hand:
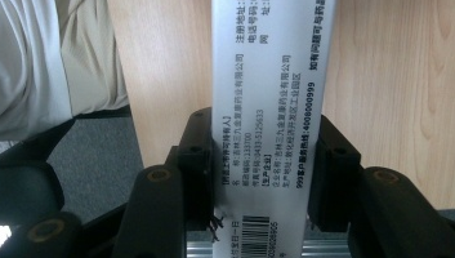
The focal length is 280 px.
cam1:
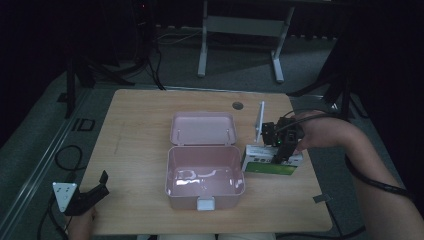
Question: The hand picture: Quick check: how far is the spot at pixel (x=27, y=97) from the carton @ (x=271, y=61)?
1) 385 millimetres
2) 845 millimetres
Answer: 1

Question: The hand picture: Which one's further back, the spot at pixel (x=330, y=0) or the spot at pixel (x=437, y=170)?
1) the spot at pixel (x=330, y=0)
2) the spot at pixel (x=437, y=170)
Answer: 2

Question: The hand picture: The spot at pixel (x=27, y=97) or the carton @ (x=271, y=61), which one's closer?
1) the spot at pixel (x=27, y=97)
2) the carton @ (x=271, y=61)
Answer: 2

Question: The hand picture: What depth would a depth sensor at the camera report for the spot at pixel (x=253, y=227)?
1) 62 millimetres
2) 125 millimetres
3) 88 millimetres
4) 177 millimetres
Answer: 3

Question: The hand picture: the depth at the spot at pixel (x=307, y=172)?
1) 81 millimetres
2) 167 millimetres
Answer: 1

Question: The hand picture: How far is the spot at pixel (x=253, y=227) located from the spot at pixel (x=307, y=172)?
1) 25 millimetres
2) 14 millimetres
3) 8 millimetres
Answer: 1

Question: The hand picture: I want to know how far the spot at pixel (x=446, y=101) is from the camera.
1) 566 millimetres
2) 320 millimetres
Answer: 2

